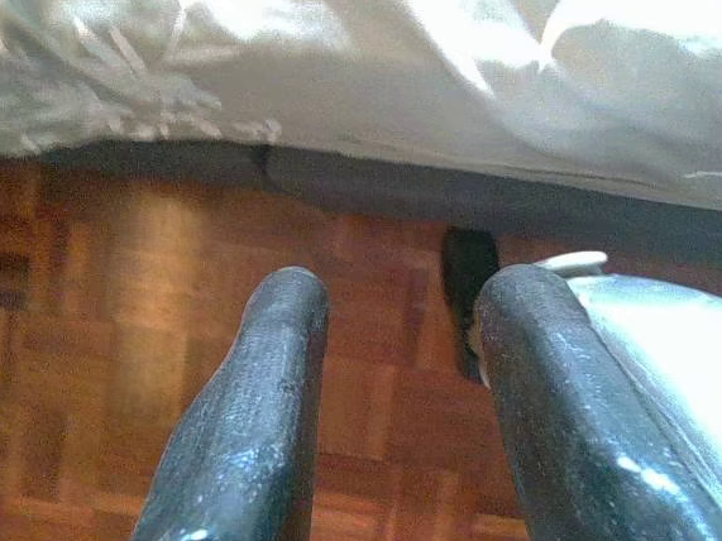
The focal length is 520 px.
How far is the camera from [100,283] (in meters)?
0.731

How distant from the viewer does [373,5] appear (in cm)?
25.2

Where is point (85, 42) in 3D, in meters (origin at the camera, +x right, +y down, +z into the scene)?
(-0.154, -0.128, 0.286)

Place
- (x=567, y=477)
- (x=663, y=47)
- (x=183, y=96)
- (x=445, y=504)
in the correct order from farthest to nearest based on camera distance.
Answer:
1. (x=445, y=504)
2. (x=183, y=96)
3. (x=663, y=47)
4. (x=567, y=477)

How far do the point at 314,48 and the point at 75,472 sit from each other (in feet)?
2.453

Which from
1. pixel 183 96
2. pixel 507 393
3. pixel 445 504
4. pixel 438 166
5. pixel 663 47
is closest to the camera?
pixel 507 393

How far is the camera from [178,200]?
28.07 inches

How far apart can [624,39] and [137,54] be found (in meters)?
0.259

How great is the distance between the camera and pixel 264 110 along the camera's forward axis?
35.2 cm

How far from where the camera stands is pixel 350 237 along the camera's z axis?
0.698m

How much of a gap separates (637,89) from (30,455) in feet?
2.900

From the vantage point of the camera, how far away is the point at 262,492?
54 mm

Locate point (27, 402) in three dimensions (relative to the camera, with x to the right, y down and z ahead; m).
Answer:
(-0.491, 0.194, 0.753)

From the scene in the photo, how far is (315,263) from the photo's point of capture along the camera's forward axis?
2.307 ft

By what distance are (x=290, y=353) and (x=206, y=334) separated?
0.687m

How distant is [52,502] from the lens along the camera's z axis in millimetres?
759

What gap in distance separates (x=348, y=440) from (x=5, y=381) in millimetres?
513

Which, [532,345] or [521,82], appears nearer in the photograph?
[532,345]

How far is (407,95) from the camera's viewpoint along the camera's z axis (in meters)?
0.293

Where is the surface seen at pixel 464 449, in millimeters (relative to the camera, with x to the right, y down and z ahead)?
(142, 246, 702)

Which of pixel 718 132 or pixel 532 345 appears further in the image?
pixel 718 132

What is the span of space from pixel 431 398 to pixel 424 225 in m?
0.237

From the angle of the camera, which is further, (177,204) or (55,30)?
(177,204)
